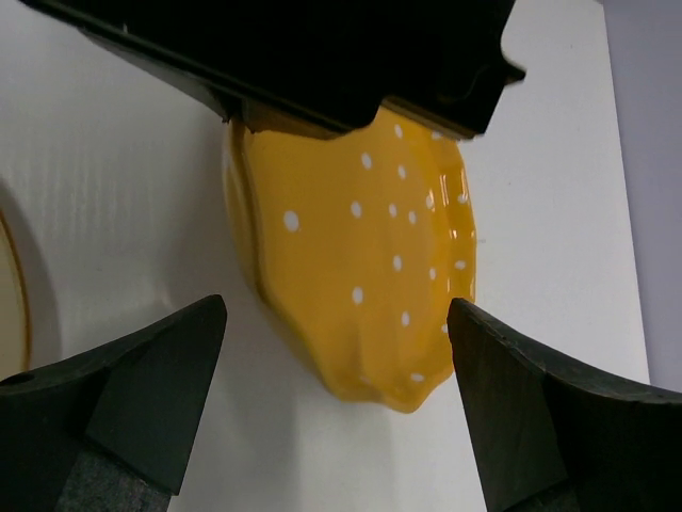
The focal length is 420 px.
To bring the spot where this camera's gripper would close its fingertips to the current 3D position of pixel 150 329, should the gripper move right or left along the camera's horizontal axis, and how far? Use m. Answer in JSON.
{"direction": "left", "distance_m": 0.046}

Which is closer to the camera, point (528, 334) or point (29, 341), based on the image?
point (29, 341)

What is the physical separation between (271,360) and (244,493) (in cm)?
6.1

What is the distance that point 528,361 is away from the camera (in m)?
0.087

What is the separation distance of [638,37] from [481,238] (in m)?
0.339

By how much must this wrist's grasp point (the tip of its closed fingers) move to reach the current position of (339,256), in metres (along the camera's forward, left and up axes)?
(0.058, 0.000, 0.017)

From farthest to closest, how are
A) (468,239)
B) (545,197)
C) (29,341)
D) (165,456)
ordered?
(545,197)
(468,239)
(29,341)
(165,456)

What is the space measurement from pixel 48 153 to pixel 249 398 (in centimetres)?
13.5

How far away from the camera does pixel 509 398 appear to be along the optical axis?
91mm

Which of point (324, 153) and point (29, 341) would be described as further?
point (324, 153)

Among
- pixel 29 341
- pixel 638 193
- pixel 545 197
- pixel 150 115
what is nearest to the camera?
pixel 29 341

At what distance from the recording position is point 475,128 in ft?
0.228

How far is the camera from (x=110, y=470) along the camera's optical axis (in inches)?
3.15

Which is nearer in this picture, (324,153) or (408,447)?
(324,153)

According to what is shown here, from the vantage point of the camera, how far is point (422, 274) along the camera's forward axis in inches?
9.87

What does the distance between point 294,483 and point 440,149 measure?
8.29 inches

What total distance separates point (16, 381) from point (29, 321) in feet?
0.323

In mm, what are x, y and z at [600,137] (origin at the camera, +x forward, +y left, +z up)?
(418, -253, 118)

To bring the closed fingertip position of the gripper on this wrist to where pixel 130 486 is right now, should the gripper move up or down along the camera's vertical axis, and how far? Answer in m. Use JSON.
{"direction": "down", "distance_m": 0.031}

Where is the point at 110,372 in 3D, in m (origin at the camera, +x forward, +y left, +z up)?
(0.081, 0.047, -0.023)

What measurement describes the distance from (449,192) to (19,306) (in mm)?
228

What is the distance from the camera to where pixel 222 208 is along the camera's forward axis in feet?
0.661

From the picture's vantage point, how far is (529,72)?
363mm

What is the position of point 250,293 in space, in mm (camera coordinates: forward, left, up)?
(205, 48, -20)

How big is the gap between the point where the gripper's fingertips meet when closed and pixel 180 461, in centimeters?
6.7

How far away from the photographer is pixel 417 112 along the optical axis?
67 mm

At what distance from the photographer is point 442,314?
0.848 feet
